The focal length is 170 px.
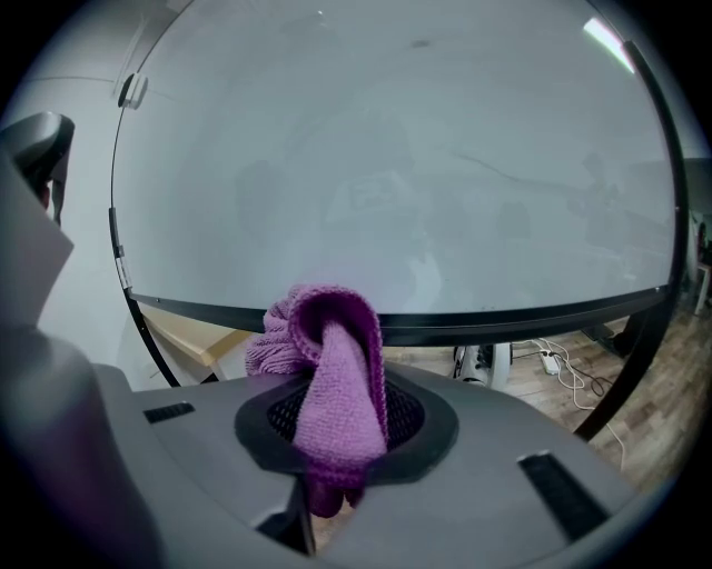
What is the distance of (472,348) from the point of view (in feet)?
2.19

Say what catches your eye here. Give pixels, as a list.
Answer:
- purple knitted cloth [330,345]

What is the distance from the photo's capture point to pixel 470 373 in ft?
2.11

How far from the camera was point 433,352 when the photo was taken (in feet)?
3.36

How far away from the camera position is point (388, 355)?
1109mm

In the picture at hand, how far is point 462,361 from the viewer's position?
0.71 metres

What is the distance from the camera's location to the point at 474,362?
64.6 centimetres
